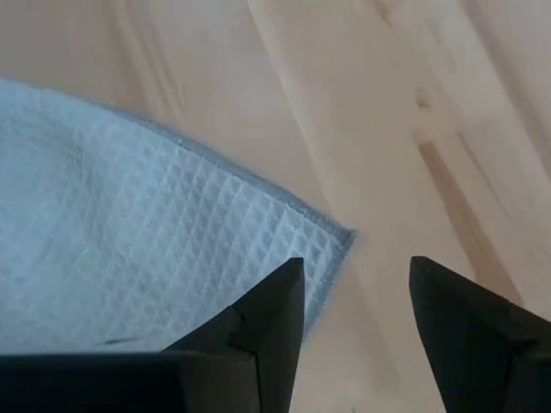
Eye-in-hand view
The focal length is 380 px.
the towel located at <125, 252> L-R distance from jaws ... left: 9.9 centimeters
